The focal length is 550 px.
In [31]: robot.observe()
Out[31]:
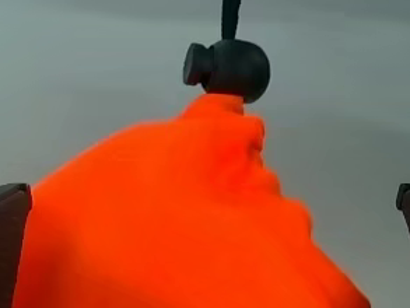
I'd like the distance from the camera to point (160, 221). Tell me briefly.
Around 0.11 meters.
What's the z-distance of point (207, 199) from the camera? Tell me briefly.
Somewhere near 0.11 meters.
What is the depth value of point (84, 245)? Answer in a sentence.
I'd say 0.10 meters.
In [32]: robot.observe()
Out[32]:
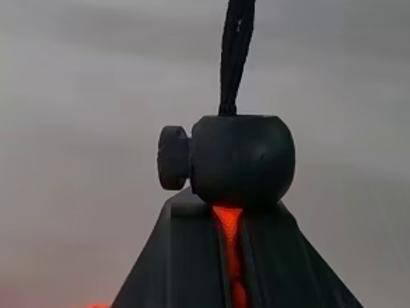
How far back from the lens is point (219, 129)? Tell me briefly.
Maybe 0.09 meters.
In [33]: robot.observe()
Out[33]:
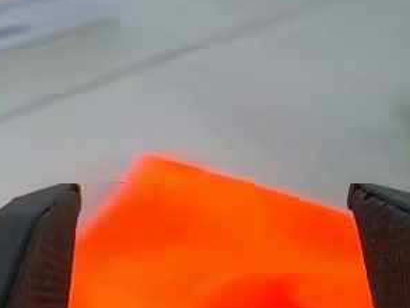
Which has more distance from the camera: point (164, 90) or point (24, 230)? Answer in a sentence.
It would be point (164, 90).
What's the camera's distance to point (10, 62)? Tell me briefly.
0.32 meters, roughly.
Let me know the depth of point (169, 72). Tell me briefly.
Somewhere near 0.35 meters.
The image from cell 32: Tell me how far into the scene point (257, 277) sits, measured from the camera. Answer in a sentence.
Its depth is about 0.07 meters.
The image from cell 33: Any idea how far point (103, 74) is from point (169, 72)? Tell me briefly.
About 0.04 meters.
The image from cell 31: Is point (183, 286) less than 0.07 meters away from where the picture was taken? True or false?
False
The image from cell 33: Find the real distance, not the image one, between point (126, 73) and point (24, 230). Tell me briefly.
About 0.27 meters apart.
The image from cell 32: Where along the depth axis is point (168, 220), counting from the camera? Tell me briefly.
Depth: 0.08 meters.
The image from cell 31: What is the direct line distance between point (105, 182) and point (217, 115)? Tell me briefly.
Approximately 0.03 meters.
